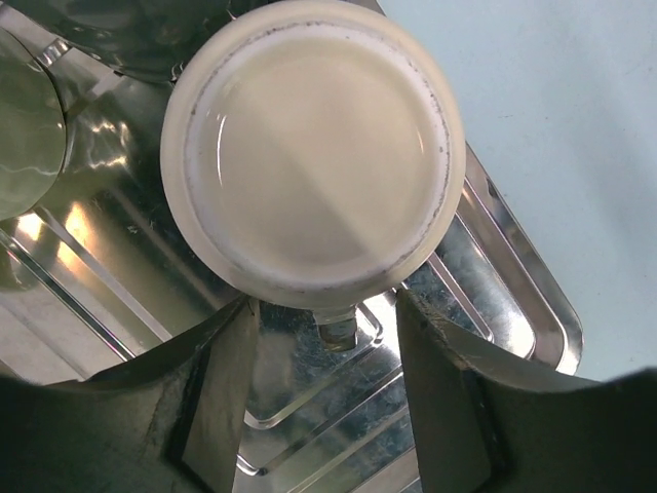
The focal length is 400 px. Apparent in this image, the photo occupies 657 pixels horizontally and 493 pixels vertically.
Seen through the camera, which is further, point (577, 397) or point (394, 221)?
point (394, 221)

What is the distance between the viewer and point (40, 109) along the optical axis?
0.153 metres

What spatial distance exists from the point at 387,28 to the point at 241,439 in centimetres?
20.7

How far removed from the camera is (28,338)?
0.191 metres

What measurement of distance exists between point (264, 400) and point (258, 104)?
0.538ft

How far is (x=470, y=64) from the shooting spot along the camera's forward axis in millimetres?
186

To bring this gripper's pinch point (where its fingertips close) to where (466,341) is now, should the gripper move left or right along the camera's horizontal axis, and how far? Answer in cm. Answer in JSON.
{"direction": "right", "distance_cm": 3.3}

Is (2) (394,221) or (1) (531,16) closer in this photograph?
(2) (394,221)

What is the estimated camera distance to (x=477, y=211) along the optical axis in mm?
198

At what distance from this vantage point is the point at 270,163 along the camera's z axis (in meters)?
0.104

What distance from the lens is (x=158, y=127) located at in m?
0.178

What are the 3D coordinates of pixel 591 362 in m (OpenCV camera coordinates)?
(0.152, 0.066, 0.232)

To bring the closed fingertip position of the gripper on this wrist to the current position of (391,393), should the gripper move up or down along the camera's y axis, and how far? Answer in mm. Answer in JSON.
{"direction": "down", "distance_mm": 62}

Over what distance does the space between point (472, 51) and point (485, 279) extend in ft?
0.368

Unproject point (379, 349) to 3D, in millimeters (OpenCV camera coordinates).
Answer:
(25, 53, 214)

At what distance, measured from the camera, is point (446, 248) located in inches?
8.07

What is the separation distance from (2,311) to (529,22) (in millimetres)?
281

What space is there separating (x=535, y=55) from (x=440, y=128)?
0.403 ft

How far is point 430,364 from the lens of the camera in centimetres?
9.7

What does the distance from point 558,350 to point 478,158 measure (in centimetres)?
11.5

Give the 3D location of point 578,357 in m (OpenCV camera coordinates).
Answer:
(0.135, 0.059, 0.218)

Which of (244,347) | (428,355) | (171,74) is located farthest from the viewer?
(171,74)

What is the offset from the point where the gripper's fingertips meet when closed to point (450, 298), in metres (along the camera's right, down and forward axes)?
(0.064, 0.008, 0.062)

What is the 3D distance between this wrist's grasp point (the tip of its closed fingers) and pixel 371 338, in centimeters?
7.3

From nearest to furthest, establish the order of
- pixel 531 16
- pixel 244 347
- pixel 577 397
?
1. pixel 577 397
2. pixel 244 347
3. pixel 531 16

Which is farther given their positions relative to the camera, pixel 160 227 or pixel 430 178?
pixel 160 227

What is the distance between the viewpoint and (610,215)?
0.696ft
